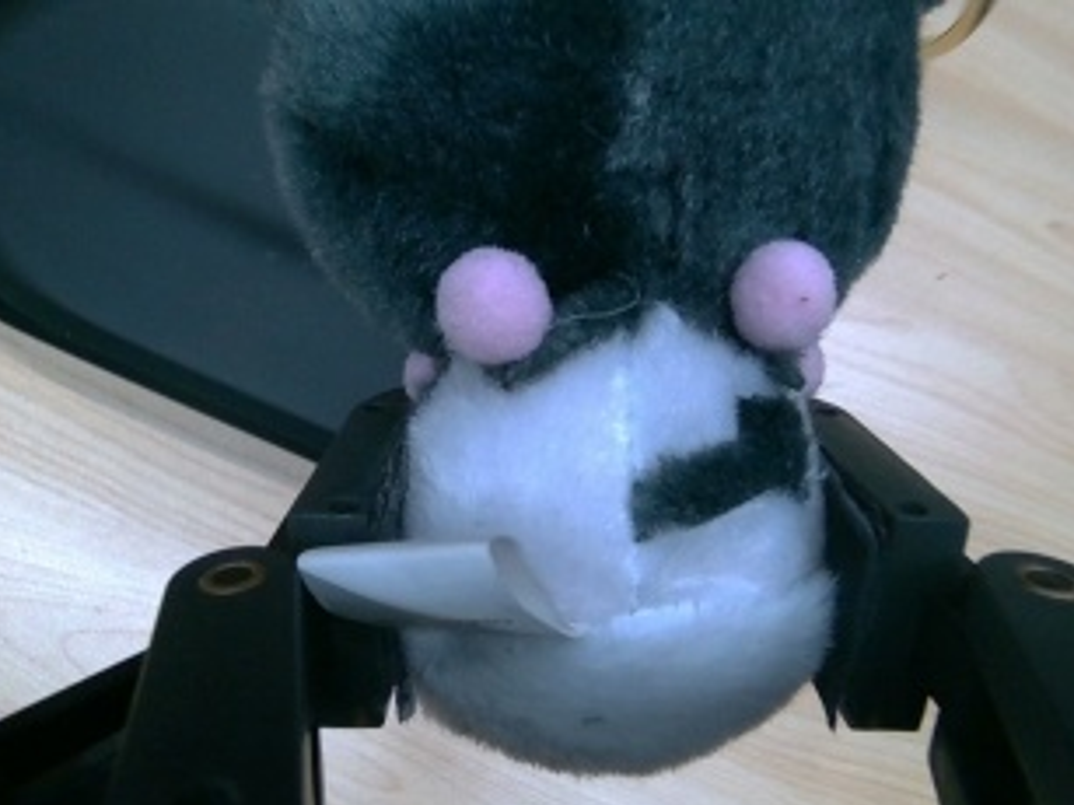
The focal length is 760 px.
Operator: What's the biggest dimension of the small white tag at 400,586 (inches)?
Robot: ~0.9 inches
